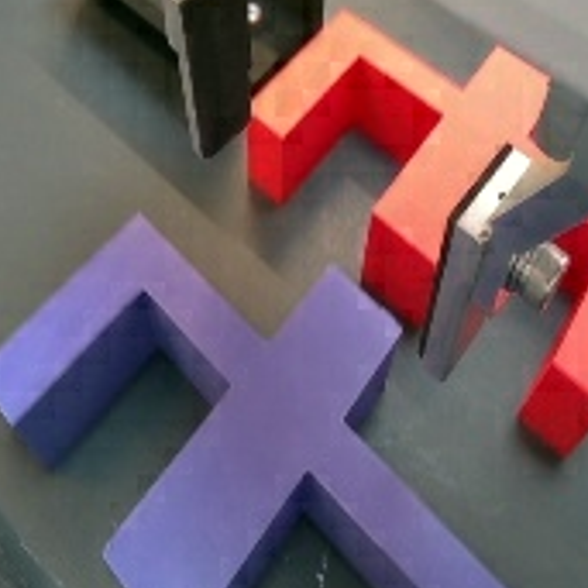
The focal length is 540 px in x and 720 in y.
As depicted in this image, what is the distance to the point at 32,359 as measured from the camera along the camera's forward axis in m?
0.168

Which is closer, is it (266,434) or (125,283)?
(266,434)

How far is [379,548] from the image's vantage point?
0.147 m

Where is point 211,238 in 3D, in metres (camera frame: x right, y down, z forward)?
(-0.035, -0.017, 0.229)

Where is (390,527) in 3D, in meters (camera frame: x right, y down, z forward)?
(0.027, 0.049, 0.148)

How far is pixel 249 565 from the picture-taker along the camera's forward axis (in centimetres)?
15.1

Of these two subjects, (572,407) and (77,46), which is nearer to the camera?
(572,407)

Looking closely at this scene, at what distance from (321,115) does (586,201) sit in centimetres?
15.0

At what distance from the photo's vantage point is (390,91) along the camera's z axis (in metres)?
0.235

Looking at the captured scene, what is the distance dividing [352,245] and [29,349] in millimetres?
128

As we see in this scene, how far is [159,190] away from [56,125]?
6.1cm

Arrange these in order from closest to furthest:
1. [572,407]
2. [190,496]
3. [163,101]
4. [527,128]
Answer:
[190,496], [572,407], [527,128], [163,101]

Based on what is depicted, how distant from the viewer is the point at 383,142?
25.3cm

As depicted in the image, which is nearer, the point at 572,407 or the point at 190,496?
the point at 190,496

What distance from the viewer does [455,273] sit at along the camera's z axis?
4.66 inches

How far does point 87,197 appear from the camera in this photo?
0.237 metres

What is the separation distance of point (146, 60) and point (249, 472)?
189 mm

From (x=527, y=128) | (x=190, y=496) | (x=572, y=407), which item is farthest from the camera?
(x=527, y=128)

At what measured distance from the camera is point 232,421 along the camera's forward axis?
0.161m

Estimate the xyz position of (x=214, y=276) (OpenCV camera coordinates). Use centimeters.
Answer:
(-3.2, -0.5, 22.1)

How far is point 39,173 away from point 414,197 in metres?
0.165

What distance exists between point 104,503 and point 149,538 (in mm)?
41

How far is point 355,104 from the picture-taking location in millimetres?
253
